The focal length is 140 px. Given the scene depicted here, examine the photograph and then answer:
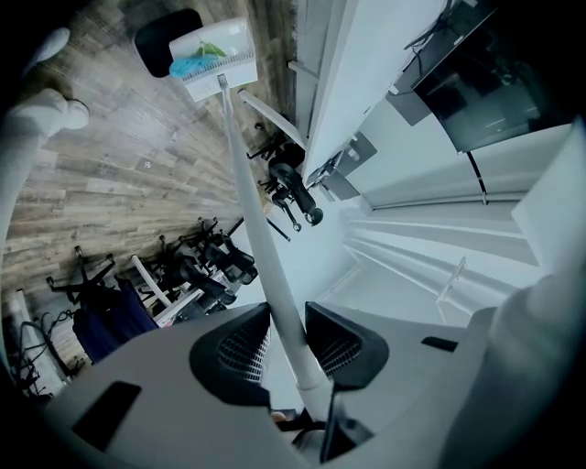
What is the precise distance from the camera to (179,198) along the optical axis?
1.130 meters

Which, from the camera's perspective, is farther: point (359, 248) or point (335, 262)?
point (335, 262)

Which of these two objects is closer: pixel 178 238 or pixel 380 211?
pixel 178 238

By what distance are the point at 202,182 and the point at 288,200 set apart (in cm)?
200.7

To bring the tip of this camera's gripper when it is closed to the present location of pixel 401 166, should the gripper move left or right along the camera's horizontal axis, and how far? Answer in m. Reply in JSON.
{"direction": "right", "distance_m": 1.102}

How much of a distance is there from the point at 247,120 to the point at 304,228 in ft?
8.260

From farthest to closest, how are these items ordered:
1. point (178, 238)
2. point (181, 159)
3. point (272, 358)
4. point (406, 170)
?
1. point (272, 358)
2. point (178, 238)
3. point (406, 170)
4. point (181, 159)

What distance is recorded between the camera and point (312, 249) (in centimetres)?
330.8

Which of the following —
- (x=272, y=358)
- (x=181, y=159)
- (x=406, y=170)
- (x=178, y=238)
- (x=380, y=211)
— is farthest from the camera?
(x=272, y=358)

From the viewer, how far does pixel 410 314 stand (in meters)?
1.571

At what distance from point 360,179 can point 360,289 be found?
2455 mm

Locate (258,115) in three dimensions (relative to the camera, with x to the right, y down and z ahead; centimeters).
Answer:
(-31.0, -112.8, 105.6)

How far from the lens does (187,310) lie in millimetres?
1517

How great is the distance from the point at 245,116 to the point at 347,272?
356.3cm

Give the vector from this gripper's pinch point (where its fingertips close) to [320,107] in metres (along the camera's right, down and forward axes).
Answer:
(0.089, -0.468, 0.241)

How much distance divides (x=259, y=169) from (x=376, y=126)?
1.707 m

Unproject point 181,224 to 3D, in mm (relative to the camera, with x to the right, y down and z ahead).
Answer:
(-1374, -118, 1466)

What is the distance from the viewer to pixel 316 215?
1469 millimetres

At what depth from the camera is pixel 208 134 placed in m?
0.840

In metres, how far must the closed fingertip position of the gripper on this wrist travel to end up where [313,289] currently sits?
3.623

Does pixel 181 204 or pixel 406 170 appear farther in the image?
pixel 181 204

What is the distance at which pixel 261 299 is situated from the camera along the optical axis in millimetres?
3438

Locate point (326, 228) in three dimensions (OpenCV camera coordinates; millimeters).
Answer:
(843, -138, 3247)

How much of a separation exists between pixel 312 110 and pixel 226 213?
217.4cm

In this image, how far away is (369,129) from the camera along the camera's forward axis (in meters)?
1.045

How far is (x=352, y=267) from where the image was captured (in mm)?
3322

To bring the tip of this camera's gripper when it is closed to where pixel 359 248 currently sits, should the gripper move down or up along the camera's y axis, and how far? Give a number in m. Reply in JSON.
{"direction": "down", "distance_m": 0.185}
